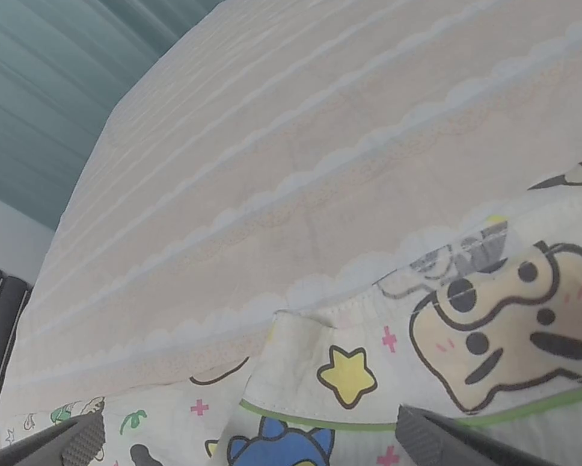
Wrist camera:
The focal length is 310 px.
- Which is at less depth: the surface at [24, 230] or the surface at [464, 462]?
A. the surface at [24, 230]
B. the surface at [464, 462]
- B
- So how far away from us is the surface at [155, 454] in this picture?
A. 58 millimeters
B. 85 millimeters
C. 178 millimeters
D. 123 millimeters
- D
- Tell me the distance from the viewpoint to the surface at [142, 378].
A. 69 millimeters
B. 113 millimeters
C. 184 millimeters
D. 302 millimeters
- C
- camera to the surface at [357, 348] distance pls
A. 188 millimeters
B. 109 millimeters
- B
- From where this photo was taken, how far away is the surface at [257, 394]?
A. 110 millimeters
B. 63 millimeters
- A
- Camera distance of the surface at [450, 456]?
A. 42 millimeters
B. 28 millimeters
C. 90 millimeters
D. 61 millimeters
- D
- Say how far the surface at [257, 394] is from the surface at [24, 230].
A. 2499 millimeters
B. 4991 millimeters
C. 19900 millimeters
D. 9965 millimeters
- A
